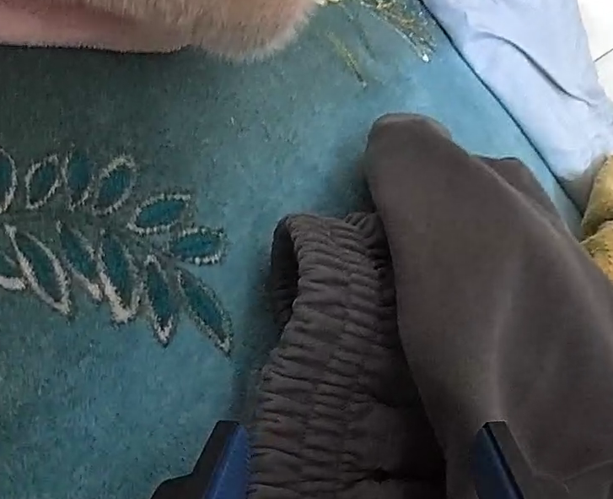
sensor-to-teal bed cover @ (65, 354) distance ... 12.1 cm
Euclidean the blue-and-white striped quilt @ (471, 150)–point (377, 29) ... not in frame
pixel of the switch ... not in view
